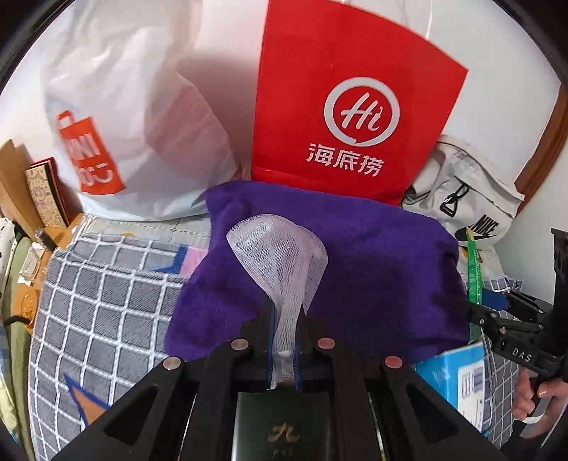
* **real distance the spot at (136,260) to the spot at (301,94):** 10 in
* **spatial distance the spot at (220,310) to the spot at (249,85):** 12 in
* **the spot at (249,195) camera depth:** 10 in
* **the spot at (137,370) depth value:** 6 in
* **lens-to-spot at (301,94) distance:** 7 in
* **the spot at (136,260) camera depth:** 9 in
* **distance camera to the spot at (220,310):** 7 in
